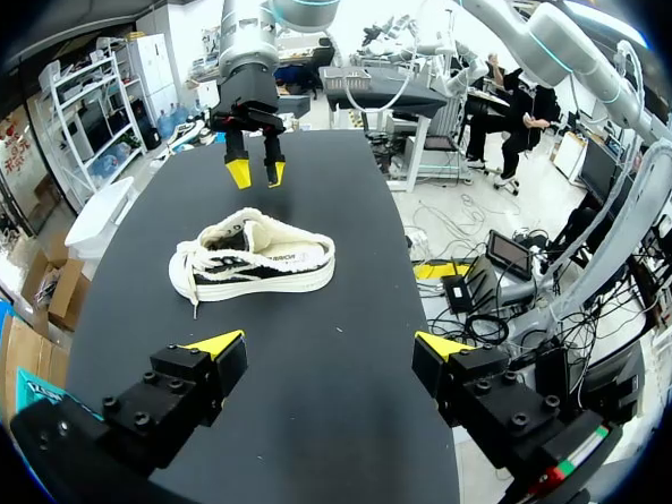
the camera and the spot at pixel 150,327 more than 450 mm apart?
no
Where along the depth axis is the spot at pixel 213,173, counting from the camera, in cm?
around 54.9 cm
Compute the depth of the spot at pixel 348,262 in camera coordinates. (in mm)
around 370 mm
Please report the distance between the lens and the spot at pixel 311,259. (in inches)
around 12.7 in
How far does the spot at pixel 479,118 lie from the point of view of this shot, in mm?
around 1638 mm
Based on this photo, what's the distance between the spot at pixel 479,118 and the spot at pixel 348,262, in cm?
around 218.9 cm
